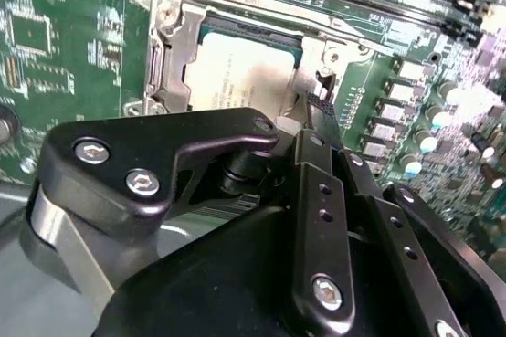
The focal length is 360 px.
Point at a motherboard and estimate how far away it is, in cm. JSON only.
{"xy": [44, 21], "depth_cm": 14.9}
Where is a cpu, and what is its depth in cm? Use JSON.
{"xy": [235, 72], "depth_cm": 15.2}
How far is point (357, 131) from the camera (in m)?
0.18
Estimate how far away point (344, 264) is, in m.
0.07
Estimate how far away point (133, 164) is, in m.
0.07
